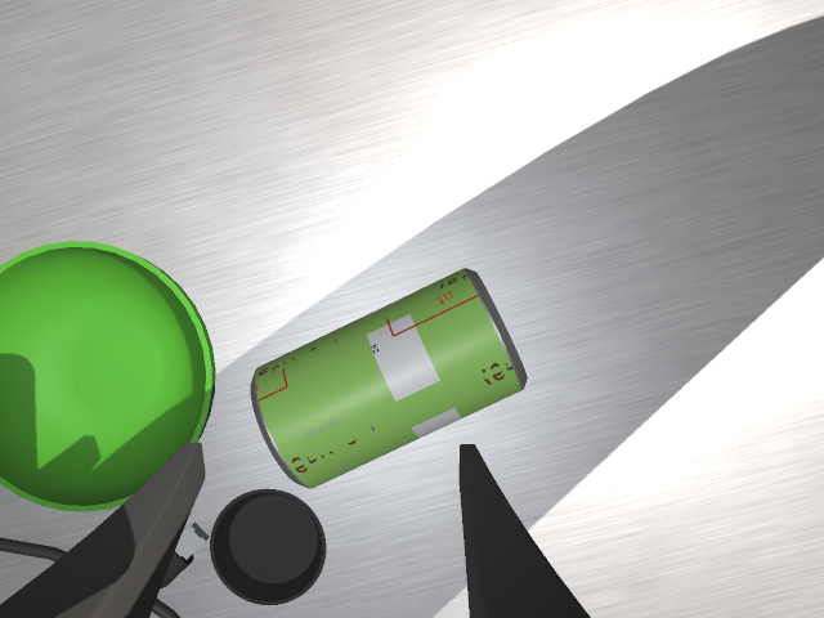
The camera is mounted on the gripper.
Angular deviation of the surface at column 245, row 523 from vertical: 90°
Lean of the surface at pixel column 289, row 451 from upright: 76°
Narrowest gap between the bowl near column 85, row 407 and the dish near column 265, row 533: 0.035 m
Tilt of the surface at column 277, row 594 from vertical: 22°
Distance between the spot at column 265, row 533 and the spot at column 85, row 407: 0.120 m
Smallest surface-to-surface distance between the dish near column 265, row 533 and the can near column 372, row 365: 0.017 m
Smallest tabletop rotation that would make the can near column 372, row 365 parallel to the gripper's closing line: 26°
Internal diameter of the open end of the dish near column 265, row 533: 0.058 m
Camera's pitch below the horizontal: 87°
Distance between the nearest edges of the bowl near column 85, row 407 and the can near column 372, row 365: 0.019 m
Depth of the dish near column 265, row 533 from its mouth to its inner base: 0.012 m
